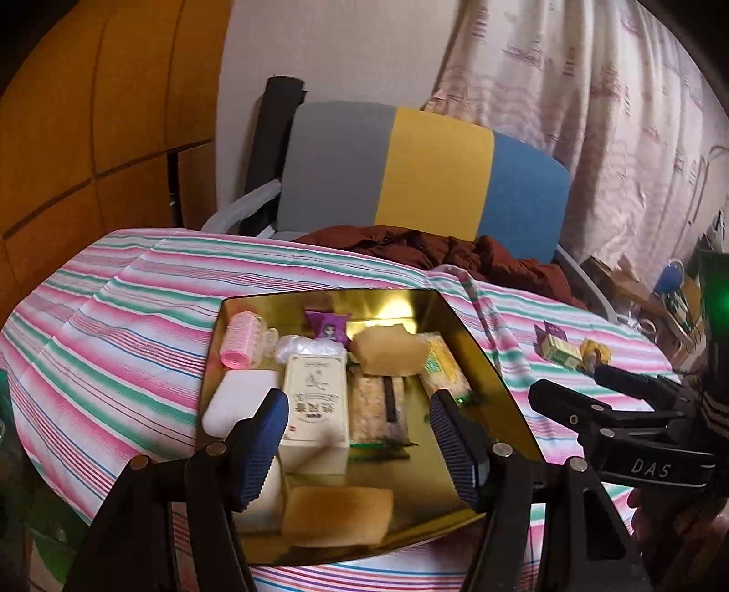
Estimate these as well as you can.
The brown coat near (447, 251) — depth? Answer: 88.7 cm
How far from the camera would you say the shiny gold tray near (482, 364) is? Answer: 27.6 cm
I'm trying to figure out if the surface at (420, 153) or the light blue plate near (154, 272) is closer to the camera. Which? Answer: This image doesn't seem to have a light blue plate in it.
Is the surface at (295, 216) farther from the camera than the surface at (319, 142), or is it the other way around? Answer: the surface at (295, 216)
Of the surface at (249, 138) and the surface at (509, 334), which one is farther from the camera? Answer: the surface at (249, 138)
